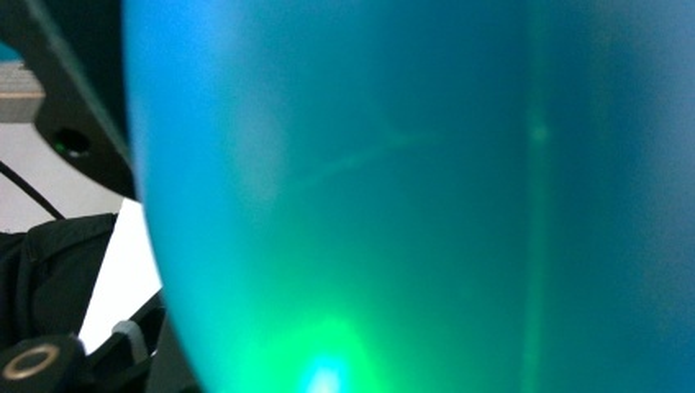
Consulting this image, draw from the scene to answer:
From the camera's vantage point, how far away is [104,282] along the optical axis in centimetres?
21.4

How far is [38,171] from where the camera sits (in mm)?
1082

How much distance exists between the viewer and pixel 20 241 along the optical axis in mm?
343

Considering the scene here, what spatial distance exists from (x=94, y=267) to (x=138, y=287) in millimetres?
162

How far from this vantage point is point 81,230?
34.7 centimetres

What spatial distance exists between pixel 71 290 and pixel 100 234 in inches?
2.20

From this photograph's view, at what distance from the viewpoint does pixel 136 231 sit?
0.232m

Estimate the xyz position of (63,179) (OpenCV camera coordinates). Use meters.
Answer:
(-0.853, -0.055, 1.063)

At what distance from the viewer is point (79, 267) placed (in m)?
0.326

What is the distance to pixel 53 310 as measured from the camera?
30.8 cm

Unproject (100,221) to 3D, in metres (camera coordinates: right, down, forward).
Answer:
(-0.248, 0.025, 0.358)

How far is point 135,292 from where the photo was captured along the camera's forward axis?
20.9 centimetres

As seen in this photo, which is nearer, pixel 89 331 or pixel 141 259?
pixel 89 331

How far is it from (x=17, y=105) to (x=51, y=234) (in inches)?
48.61

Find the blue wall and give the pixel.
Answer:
(410, 197)

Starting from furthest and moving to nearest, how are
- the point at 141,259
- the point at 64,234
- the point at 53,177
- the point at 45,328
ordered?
the point at 53,177 > the point at 64,234 > the point at 45,328 > the point at 141,259

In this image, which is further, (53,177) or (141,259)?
(53,177)

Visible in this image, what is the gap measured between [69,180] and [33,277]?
933 millimetres
